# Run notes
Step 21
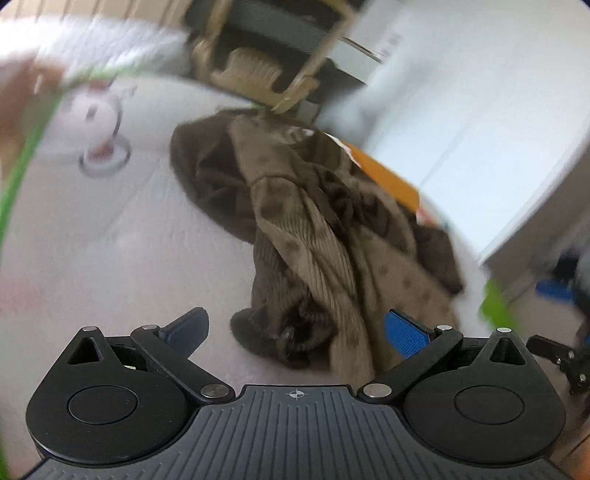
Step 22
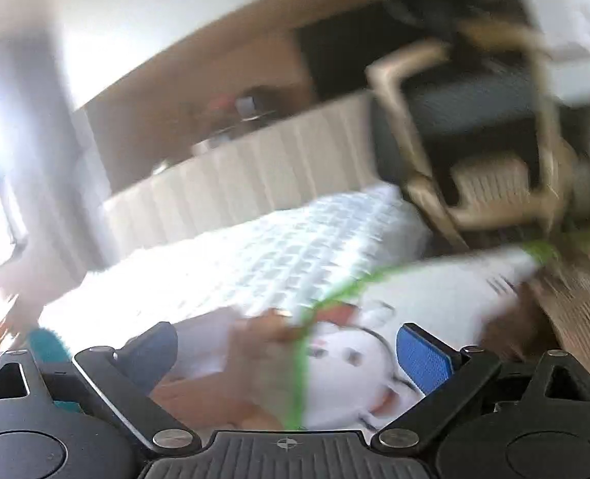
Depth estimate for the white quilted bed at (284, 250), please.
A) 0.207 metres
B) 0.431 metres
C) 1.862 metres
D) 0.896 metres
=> D) 0.896 metres
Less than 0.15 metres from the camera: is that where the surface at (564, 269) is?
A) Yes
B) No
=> B) No
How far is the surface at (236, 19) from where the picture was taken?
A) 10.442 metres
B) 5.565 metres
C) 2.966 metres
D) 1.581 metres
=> D) 1.581 metres
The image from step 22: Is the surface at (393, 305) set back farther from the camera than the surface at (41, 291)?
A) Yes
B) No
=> B) No
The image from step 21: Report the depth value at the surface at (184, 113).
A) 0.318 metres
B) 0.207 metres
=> A) 0.318 metres
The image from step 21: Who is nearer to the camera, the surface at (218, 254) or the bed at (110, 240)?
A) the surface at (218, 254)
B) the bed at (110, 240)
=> B) the bed at (110, 240)
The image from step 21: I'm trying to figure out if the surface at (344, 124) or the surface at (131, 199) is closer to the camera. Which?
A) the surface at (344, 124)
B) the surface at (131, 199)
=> B) the surface at (131, 199)
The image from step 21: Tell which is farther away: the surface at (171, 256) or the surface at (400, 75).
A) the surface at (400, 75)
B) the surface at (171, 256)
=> A) the surface at (400, 75)
